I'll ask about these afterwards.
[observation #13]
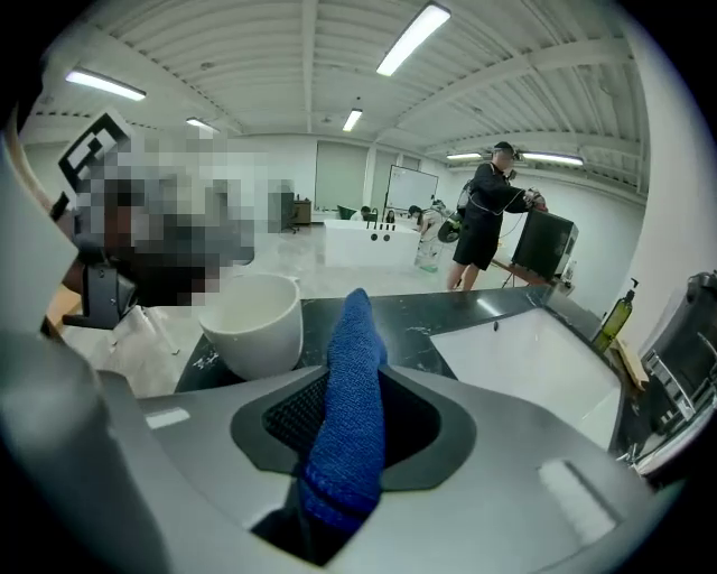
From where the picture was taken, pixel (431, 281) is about 7.8 feet away.
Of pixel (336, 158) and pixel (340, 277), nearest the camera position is pixel (340, 277).
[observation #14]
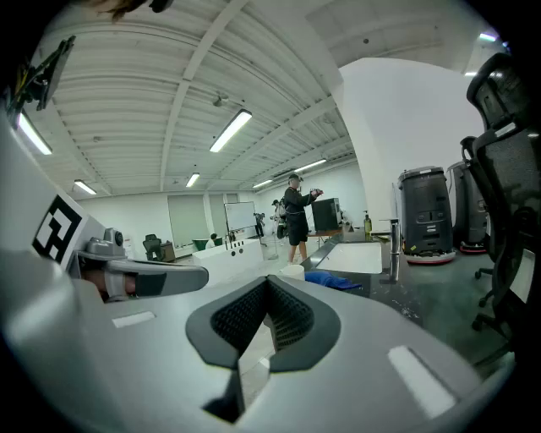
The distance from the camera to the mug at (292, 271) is 1.5 feet.
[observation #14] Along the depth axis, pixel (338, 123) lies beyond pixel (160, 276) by 7.8 feet.
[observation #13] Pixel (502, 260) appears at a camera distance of 3.9 feet.
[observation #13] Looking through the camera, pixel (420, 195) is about 11.1 feet away.
